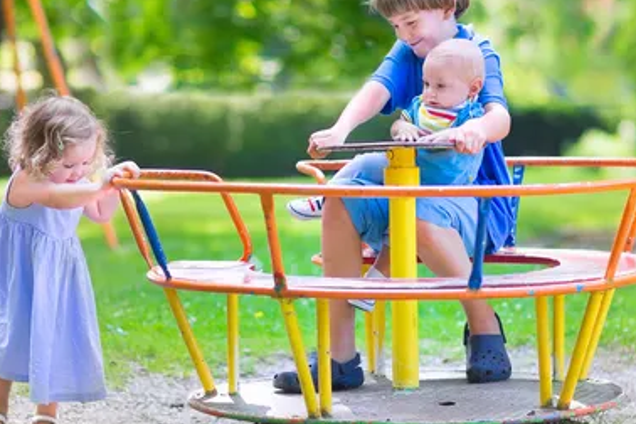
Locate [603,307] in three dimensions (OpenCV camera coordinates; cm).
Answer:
(99, 33, 528)

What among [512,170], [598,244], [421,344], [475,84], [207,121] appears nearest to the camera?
[475,84]

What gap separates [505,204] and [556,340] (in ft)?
2.18

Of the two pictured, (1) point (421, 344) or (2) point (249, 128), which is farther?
(2) point (249, 128)

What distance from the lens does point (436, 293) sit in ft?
14.8

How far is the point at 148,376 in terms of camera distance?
22.8 feet

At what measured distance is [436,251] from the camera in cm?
506

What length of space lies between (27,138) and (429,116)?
4.67 feet

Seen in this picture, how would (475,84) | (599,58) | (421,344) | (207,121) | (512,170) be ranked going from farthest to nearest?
(599,58) → (207,121) → (421,344) → (512,170) → (475,84)

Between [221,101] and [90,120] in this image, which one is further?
[221,101]

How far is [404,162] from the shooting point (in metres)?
4.98

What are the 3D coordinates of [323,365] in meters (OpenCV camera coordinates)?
(0.02, 0.49, 4.84)

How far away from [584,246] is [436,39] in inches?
359

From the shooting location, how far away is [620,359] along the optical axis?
713 cm

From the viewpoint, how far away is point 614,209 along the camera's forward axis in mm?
19034

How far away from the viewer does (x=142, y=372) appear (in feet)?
22.9

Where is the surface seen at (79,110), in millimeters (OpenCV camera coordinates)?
(-846, -362, 5367)

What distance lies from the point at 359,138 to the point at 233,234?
10973mm

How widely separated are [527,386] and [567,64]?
2927 cm

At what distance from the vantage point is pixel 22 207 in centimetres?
541

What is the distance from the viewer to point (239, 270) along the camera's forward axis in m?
5.16

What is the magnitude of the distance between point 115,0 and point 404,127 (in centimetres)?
1564

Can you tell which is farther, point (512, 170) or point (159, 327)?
point (159, 327)
